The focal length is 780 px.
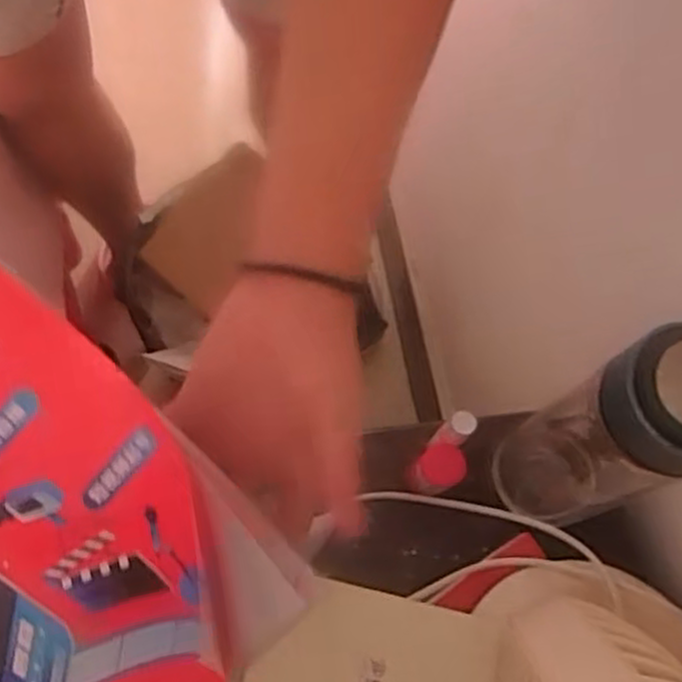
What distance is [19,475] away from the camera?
0.322 meters

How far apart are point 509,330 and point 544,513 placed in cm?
18.5

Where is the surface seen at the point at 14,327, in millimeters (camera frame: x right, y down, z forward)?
(-139, -5, 315)

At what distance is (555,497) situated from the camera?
0.556 m

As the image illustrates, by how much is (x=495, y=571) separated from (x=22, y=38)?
50.6 cm

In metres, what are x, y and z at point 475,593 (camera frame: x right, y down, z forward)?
(0.083, 0.164, 0.525)

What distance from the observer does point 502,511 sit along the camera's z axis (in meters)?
0.574

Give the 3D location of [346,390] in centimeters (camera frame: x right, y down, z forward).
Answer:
(0.0, 2.2, 35.0)

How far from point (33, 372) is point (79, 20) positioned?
0.445 meters

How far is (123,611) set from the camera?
337mm

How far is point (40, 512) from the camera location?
32.6cm

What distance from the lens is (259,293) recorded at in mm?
367

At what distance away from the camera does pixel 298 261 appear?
0.369m

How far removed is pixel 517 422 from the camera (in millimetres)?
572

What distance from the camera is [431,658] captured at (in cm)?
48.5

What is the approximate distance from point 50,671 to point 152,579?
0.196ft

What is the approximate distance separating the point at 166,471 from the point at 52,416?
2.17 inches
